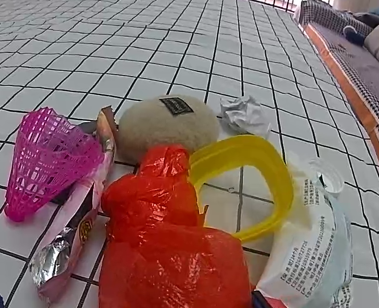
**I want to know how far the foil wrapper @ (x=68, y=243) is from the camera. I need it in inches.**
5.3 in

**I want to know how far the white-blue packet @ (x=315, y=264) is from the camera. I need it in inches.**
5.1 in

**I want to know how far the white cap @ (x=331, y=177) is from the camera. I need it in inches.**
10.0 in

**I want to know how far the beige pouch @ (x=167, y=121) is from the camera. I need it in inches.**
7.9 in

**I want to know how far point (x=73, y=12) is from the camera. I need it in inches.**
21.3 in

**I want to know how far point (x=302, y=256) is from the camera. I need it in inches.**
5.2 in

